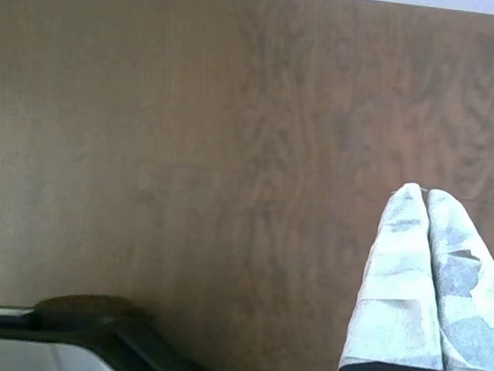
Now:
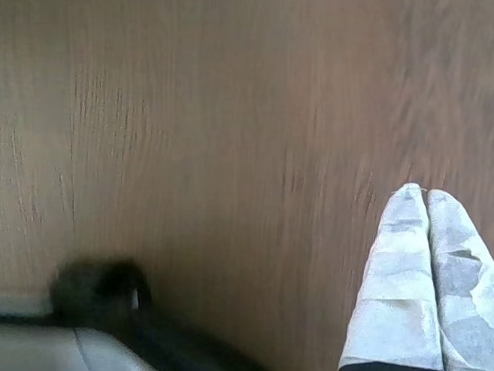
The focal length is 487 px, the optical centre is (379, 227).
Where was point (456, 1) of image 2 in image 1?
[308, 22]
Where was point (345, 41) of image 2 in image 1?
[198, 59]
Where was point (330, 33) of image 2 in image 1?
[184, 50]
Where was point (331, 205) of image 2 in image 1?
[181, 223]
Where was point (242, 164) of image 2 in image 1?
[93, 178]
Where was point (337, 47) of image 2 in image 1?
[191, 64]
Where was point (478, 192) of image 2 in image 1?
[333, 212]
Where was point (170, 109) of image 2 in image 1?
[23, 121]
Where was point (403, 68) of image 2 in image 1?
[255, 85]
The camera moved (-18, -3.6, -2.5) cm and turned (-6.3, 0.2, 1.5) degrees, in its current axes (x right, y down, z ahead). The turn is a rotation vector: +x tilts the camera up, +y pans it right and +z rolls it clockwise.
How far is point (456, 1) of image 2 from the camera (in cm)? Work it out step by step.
In image 1: (308, 22)
Lens distortion: small
With the camera's turn undone = (308, 22) rotated by (6.3, -0.2, -1.5) degrees = (296, -42)
Disparity in x = 296 - 456 = -160 px
Pixels from centre = 296 - 379 = -83 px
Depth = (focal length * move right - pixels from centre * move ahead) / disparity = (487 * (-18) - (-83) * (-2.5)) / (-160) = (-8766 - 207.5) / (-160) = -8973.5 / (-160) = 56.1 cm
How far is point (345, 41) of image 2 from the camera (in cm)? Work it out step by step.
In image 1: (198, 59)
Lens distortion: small
With the camera's turn undone = (198, 59) rotated by (6.3, -0.2, -1.5) degrees = (183, 1)
Disparity in x = 183 - 345 = -162 px
Pixels from centre = 183 - 379 = -196 px
Depth = (focal length * move right - pixels from centre * move ahead) / disparity = (487 * (-18) - (-196) * (-2.5)) / (-162) = (-8766 - 490) / (-162) = -9256 / (-162) = 57.1 cm
